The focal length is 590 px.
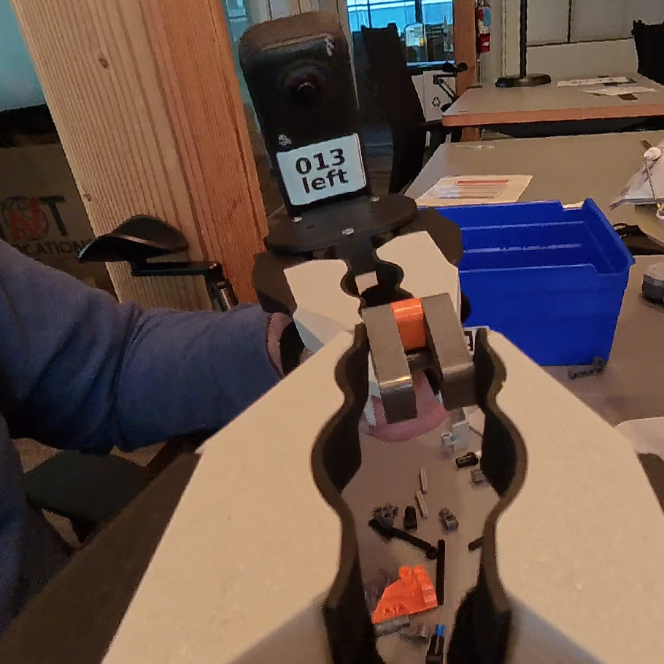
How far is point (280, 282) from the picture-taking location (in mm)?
249

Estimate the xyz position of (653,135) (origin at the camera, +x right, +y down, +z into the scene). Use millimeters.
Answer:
(944, -558, 1642)

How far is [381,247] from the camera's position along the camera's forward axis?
0.253 meters

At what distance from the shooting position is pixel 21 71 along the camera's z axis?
2515 millimetres

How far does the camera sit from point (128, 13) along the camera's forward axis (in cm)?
71.5

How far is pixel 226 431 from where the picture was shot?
0.100 meters

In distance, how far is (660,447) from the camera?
392mm

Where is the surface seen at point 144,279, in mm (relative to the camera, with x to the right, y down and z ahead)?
(-243, -62, 865)

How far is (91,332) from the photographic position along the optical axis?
45.2cm

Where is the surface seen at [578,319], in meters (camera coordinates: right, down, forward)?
(0.220, -0.008, 0.493)

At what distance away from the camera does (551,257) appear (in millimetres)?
659

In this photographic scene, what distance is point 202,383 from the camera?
1.405 feet
